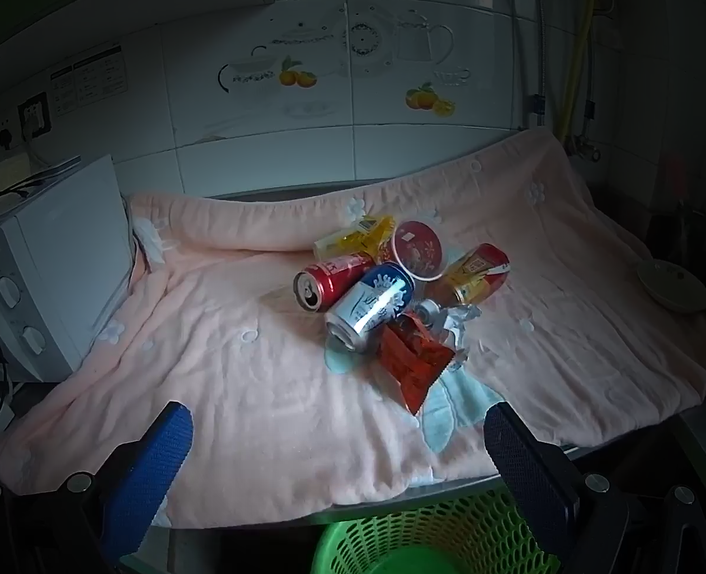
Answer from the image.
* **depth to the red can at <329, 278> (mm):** 444
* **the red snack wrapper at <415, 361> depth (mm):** 354
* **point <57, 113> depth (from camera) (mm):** 467
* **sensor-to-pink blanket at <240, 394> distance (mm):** 383
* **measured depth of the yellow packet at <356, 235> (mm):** 522
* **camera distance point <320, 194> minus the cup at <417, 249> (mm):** 162
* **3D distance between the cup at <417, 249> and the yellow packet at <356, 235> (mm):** 90
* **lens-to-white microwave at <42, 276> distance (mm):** 316
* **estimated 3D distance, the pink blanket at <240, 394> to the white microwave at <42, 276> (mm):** 289
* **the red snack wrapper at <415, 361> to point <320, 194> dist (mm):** 408
